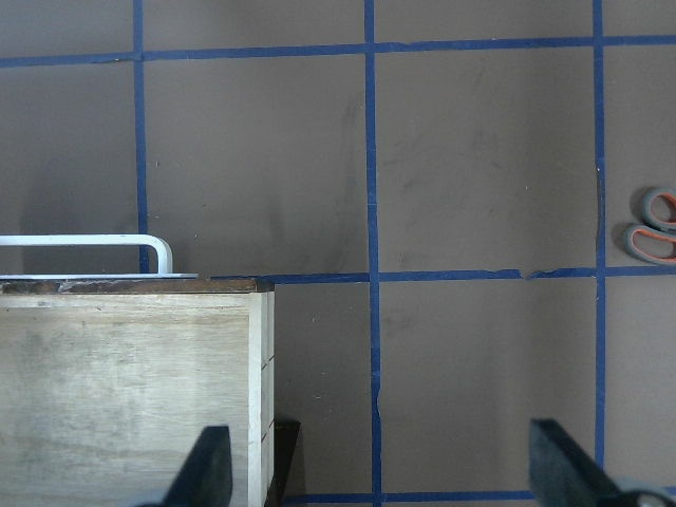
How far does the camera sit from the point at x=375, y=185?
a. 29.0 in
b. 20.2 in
b
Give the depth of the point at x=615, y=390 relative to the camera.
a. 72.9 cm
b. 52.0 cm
b
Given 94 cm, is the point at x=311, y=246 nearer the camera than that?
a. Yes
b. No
a
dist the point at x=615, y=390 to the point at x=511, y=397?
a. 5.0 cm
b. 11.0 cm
b
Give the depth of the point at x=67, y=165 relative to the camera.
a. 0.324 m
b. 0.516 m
b
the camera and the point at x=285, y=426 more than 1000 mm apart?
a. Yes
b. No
b
